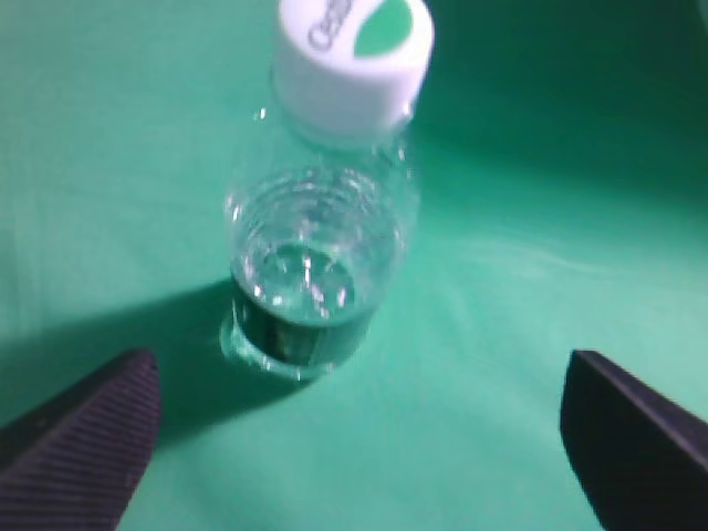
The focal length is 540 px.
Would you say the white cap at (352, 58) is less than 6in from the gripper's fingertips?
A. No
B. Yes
B
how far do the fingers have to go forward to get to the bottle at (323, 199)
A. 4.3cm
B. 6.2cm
A
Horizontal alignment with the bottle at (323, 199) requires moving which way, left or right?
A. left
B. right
A
